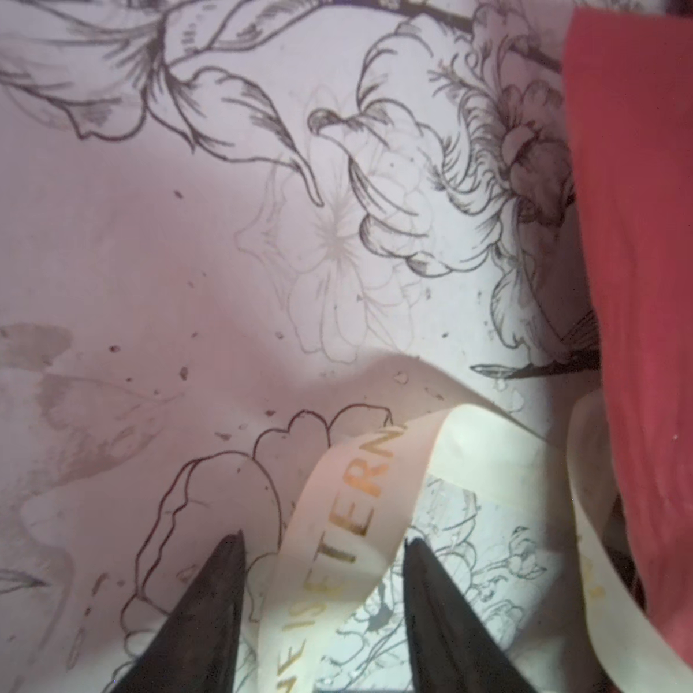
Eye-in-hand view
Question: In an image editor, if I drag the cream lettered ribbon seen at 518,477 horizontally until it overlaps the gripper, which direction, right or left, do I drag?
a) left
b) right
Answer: a

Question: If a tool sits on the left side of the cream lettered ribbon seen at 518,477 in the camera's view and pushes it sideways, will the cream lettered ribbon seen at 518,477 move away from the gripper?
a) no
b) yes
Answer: b

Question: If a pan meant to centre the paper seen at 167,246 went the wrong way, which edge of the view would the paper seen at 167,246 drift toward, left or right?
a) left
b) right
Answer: a

